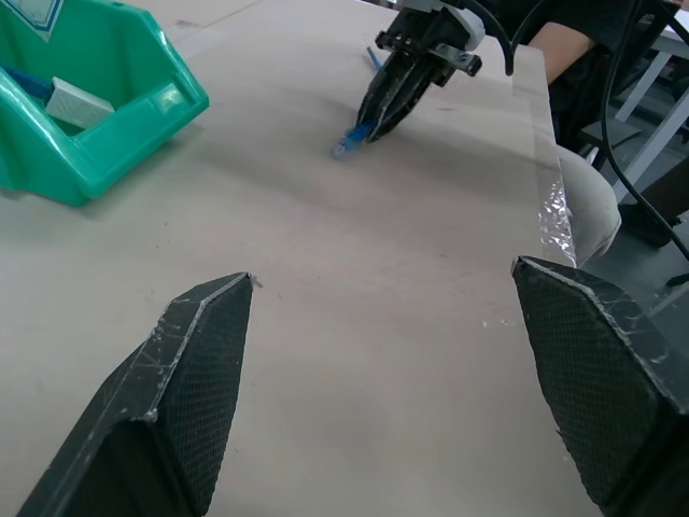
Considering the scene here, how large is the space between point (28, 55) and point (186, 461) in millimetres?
323

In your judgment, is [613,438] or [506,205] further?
[506,205]

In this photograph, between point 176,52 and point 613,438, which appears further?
point 176,52

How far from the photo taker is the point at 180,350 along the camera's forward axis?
0.065 m

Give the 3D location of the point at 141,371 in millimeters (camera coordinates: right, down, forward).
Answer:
(-30, 16, 62)

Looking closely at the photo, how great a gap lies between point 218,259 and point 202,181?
66mm

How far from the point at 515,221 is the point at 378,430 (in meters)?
0.173

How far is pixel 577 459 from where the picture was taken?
0.073 metres

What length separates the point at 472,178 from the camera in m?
0.297

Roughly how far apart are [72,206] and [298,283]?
4.79 inches

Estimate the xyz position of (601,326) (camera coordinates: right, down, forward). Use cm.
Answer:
(4.1, 1.1, 6.8)

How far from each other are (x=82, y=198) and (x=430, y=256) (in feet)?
0.589

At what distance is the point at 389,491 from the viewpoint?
0.446 feet

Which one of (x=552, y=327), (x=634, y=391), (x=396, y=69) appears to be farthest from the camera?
(x=396, y=69)

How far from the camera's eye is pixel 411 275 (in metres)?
0.217

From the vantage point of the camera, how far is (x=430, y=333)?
19.0 cm

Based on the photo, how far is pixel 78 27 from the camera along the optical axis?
257 millimetres

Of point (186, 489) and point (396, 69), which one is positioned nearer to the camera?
point (186, 489)

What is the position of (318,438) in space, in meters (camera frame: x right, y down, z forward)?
(-0.009, 0.061, 0.144)

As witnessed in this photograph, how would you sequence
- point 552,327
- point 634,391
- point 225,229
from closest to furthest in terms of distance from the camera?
point 634,391, point 552,327, point 225,229

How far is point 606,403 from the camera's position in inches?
2.59

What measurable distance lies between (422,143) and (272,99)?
122 mm

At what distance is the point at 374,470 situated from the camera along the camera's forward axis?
141 millimetres
